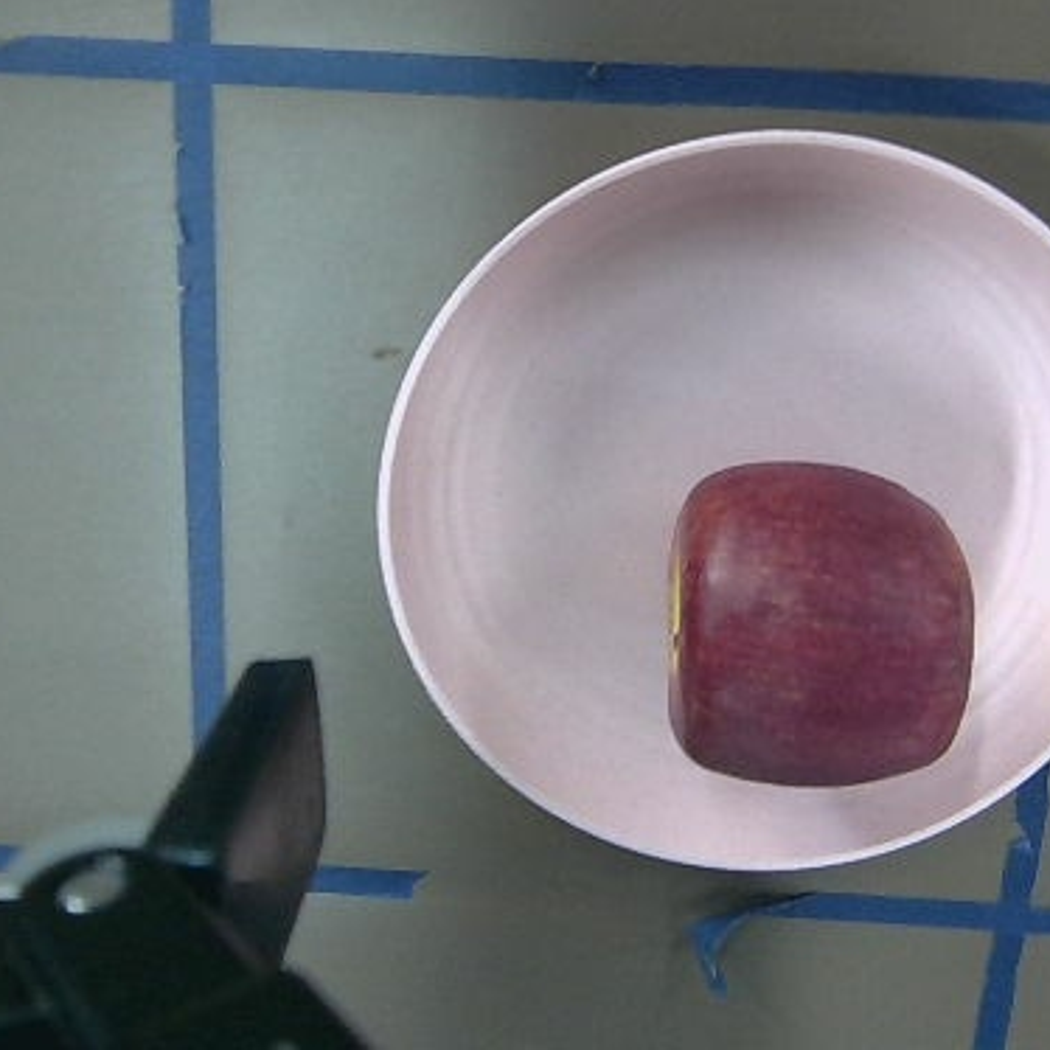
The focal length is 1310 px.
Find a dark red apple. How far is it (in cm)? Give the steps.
Location: (821, 672)
Edges: (821, 464), (821, 784)
Span in the image = 784 - 464 = 320 px
Actual span: about 7.2 cm
Depth = focal length * actual span / span in the image = 1310 * 7.2 / 320 = 29.5 cm
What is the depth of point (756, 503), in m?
0.297
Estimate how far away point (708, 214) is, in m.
0.324
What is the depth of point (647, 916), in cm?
39.6
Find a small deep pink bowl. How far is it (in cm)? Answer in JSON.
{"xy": [739, 298], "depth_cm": 33.6}
